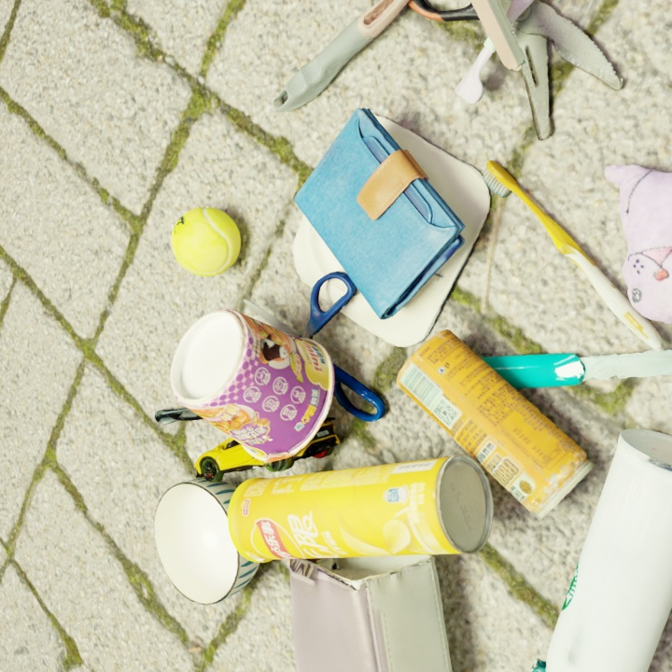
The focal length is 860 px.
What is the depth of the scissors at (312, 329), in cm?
74.5
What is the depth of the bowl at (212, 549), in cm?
82.1
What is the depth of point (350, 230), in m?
0.639
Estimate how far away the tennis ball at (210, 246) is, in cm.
80.5
